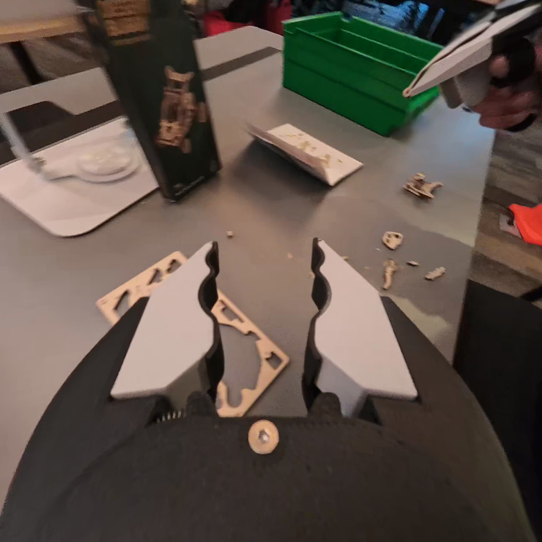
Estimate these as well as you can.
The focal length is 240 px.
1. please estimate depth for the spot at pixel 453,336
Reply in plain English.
About 25.7 centimeters.
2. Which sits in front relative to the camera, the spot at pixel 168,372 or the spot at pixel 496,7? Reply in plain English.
The spot at pixel 168,372 is closer.
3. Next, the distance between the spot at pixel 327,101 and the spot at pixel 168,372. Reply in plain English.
I'd say 58.7 centimeters.
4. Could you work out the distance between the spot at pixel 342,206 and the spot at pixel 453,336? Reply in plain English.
That's roughly 20.1 centimeters.
